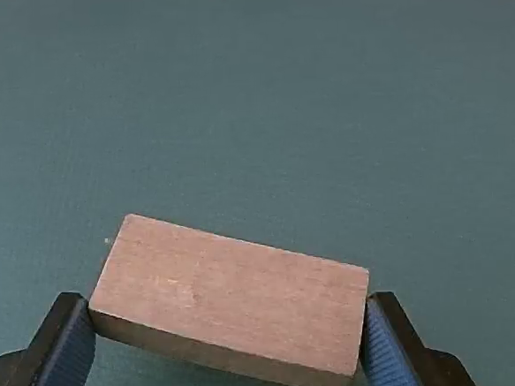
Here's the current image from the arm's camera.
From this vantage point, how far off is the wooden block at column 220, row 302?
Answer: 115 millimetres or so.
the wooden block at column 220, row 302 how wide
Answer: About 29 millimetres, judging by the image.
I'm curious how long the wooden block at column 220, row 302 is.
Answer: Maybe 59 millimetres.
